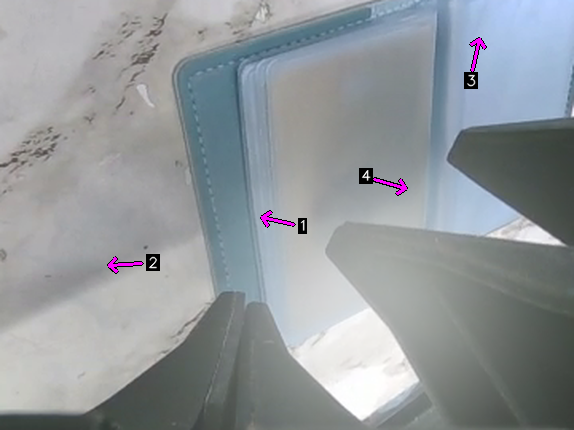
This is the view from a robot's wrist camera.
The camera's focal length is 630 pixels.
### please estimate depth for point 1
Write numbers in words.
Seven inches

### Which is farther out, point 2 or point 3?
Point 3

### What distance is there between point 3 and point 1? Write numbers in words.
Three inches

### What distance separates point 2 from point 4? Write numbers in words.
Four inches

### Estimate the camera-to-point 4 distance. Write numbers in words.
Eight inches

